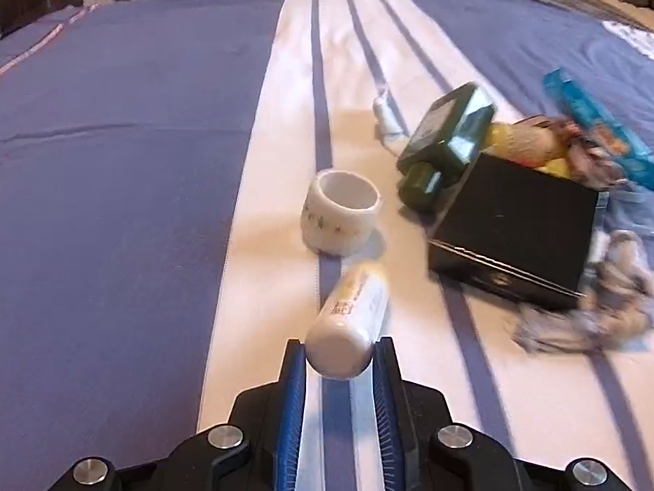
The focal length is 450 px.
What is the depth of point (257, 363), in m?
0.157
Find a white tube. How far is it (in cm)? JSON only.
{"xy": [346, 319], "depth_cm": 12.3}
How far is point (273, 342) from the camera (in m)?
0.165
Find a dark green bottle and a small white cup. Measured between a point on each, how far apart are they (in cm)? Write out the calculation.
Dark green bottle: at (449, 141), depth ~ 21.7 cm
Small white cup: at (343, 211), depth ~ 18.0 cm
Offset across the image ~ 6.6 cm
Depth offset = 21.7 - 18.0 = 3.7 cm
Total distance = sqrt(offset across the image**2 + depth offset**2) = sqrt(6.6**2 + 3.7**2) = 7.6 cm
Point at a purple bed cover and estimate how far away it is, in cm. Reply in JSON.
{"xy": [17, 210], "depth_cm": 22.2}
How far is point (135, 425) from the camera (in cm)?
13.5
